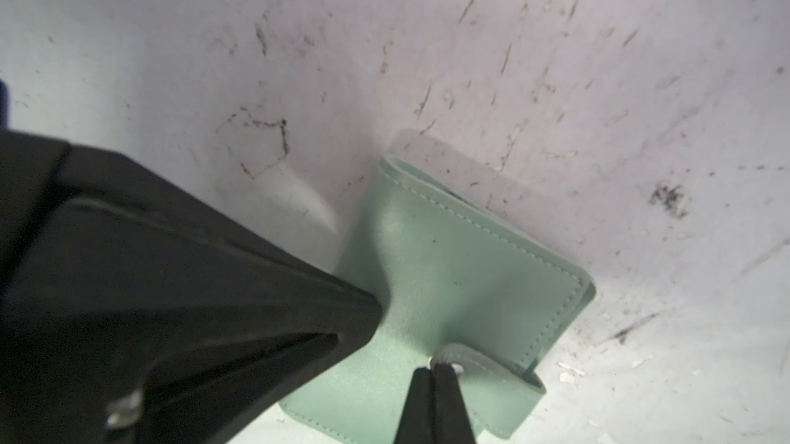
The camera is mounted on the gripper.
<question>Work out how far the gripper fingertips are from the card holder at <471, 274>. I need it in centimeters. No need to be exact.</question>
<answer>Approximately 3 centimeters</answer>
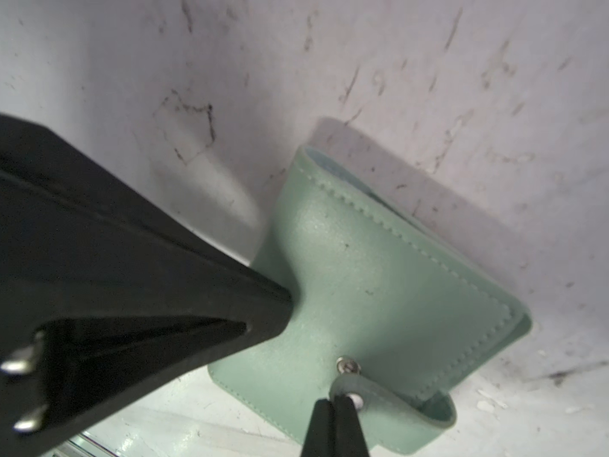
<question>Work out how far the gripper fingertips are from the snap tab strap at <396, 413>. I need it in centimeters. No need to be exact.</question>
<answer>Approximately 2 centimeters</answer>
